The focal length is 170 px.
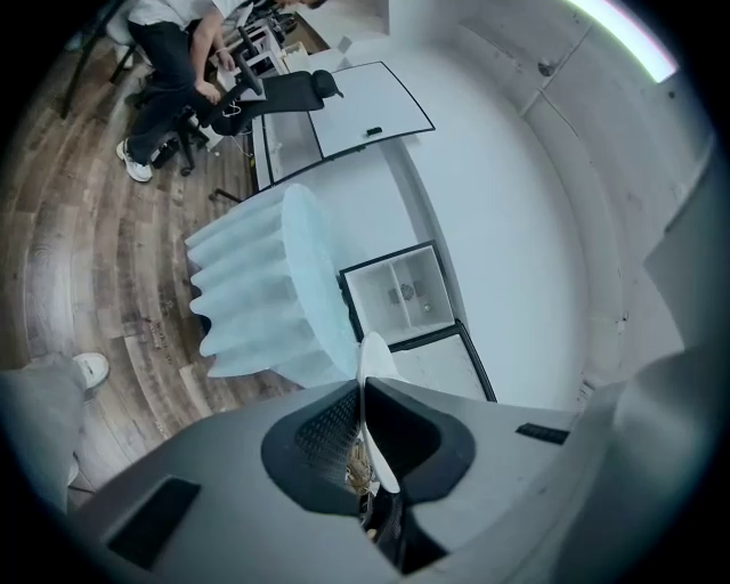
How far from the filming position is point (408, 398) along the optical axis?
2.96 inches

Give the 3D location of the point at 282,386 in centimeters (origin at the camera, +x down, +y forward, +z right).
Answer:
(67.7, 108.3, -59.0)

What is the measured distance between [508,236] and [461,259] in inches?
18.58

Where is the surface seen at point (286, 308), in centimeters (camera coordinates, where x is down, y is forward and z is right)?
(3.9, 39.5, -18.8)

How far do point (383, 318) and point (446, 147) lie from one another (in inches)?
56.76

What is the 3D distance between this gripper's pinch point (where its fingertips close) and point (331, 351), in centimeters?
39.4

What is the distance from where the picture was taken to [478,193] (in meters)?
1.08

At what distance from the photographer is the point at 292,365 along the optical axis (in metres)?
0.48

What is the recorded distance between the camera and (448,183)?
1.10 meters

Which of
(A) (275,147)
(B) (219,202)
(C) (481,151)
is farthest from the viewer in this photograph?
(A) (275,147)

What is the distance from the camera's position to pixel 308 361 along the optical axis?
1.498ft

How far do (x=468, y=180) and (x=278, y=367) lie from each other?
1656mm

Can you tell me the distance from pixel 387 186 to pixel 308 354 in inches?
54.11

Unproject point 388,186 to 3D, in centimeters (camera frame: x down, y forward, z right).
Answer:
(-86.8, 127.4, 19.6)

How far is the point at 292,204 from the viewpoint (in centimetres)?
50.6

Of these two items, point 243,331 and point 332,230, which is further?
point 332,230

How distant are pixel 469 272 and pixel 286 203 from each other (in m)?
1.18

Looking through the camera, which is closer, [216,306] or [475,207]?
[216,306]

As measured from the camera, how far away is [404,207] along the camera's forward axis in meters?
1.28

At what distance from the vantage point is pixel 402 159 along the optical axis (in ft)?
4.09

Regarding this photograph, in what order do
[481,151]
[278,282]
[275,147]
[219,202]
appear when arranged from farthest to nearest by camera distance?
[275,147] → [481,151] → [219,202] → [278,282]

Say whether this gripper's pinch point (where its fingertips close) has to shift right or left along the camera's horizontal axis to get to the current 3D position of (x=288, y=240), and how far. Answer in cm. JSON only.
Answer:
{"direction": "left", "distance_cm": 20.5}

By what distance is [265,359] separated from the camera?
0.46 metres

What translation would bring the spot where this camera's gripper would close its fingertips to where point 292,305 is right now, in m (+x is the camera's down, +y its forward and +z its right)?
(-0.023, 0.282, -0.179)

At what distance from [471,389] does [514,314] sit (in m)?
0.97

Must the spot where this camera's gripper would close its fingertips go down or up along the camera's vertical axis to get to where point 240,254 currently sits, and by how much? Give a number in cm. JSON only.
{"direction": "up", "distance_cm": 15.5}

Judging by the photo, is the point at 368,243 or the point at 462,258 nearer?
the point at 462,258
